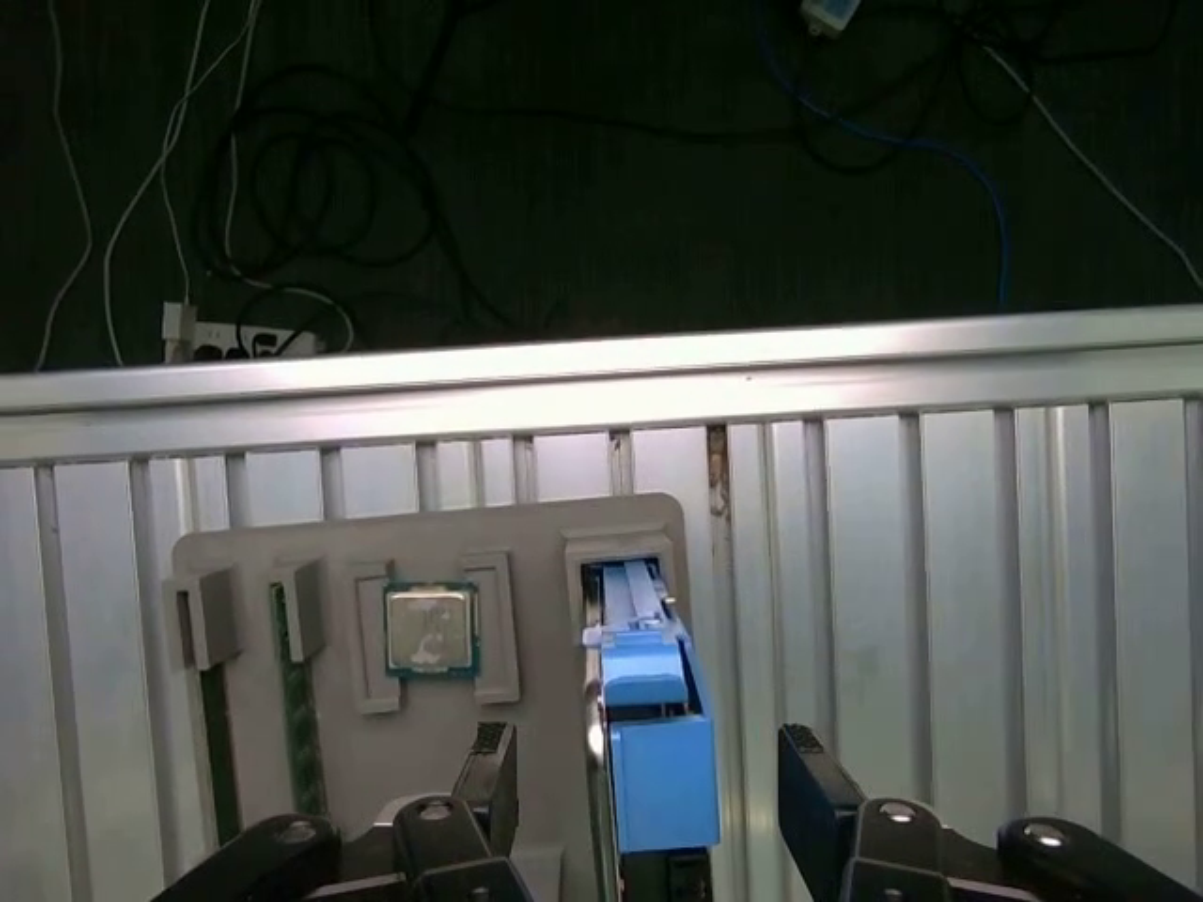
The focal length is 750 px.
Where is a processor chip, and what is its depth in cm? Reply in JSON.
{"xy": [429, 630], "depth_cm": 28.7}
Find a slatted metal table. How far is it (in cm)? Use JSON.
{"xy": [940, 566], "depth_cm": 30.9}
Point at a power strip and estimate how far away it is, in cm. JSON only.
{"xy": [230, 341], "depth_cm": 112.3}
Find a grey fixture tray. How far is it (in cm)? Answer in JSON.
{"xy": [621, 528], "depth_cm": 29.8}
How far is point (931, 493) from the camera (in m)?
0.31
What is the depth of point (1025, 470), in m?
0.31
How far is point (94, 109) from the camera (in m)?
1.14
